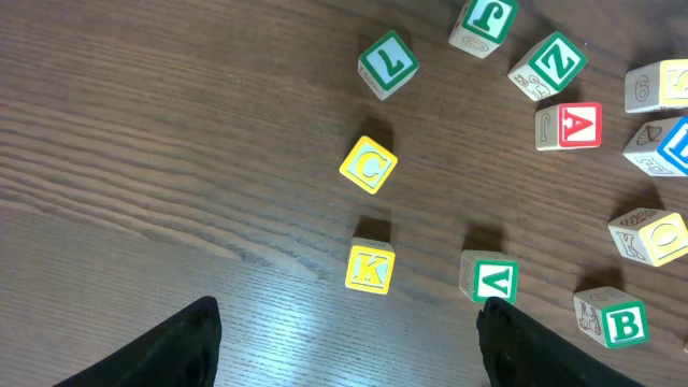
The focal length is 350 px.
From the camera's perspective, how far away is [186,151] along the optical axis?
0.867ft

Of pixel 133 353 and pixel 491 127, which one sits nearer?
pixel 133 353

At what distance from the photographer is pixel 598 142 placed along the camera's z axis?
0.23m

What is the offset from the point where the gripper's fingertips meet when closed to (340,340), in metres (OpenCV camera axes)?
(-0.004, 0.081, 0.178)

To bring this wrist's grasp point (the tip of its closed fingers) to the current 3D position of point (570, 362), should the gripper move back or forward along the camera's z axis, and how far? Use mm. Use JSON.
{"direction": "back", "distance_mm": 35}

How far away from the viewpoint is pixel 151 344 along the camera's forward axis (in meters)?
0.07

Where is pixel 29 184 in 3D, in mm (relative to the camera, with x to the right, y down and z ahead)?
(-245, -7, 267)

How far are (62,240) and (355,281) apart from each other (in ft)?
0.76

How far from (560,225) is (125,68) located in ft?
1.16

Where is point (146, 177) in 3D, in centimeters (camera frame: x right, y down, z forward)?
(-15.3, -1.2, 26.6)

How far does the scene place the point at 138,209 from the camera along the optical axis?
0.27m

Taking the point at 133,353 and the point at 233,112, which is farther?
the point at 233,112

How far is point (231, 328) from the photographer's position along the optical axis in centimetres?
27.3

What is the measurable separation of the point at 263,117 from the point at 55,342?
24.4cm

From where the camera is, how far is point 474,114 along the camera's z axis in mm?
261

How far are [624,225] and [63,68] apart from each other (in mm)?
433

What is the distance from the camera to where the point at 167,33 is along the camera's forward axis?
259 mm

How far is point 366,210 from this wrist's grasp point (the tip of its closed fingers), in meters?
0.17

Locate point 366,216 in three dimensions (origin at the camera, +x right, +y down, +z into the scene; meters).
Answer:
(0.015, 0.017, 0.267)

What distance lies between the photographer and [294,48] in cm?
25.9

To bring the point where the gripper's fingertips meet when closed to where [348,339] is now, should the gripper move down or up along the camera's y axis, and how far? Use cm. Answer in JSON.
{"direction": "down", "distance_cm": 8.0}

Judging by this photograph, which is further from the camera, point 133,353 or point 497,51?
point 497,51

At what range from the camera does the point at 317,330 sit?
0.27 metres

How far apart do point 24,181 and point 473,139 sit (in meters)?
0.35
